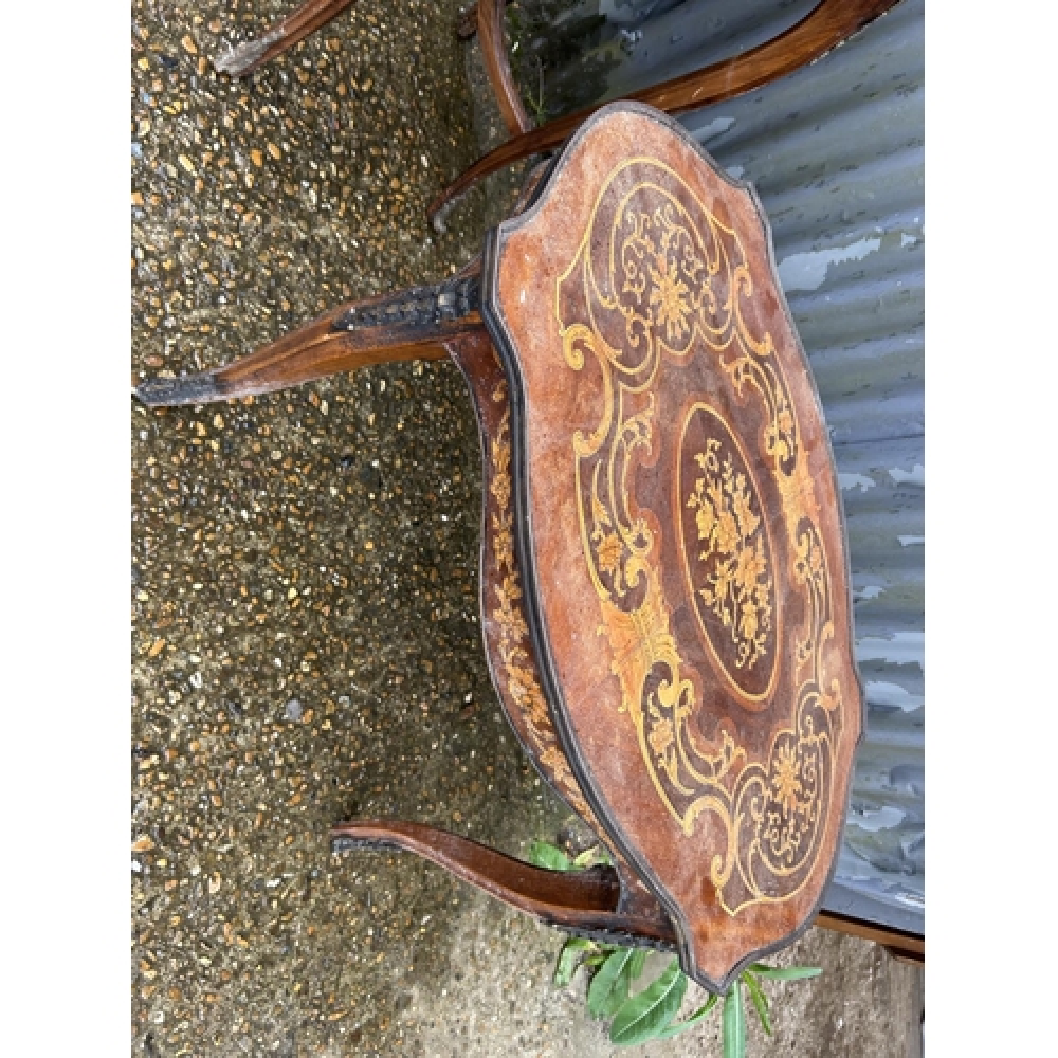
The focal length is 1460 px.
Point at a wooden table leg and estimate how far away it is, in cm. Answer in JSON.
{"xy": [337, 343], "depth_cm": 146.5}
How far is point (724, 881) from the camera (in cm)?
143.0
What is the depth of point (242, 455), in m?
1.83
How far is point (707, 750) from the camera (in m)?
1.44
